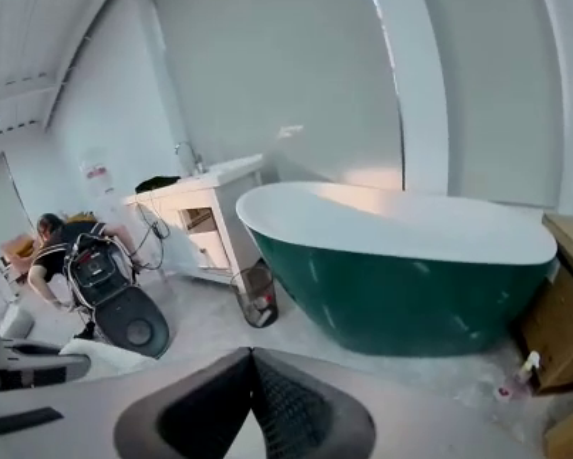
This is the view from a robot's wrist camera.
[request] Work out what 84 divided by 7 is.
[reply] 84 divided by 7 is 12.
[request] Tell me how far into the scene the spot at column 148, row 287 sits, measured from the camera.
[reply] 61.1 in
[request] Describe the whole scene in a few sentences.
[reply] A bright room with pale walls holds a freestanding bathtub that is dark green outside and white inside, next to a white vanity with a tap and a dark wire basket on the floor. On the left, a person in dark clothing with equipment on their back is bending over. The dark jaws of a gripper show at the bottom of the view.
[request] Along the camera's optical axis, how much farther is the spot at column 309, row 114 than the spot at column 441, row 286?
[reply] 26.8 in
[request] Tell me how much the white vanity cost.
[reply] I can't tell what the vanity cost from a photo.
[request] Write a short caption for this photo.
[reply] A gripper's view of a green and white bathtub in a bright room, with a person bending over nearby.
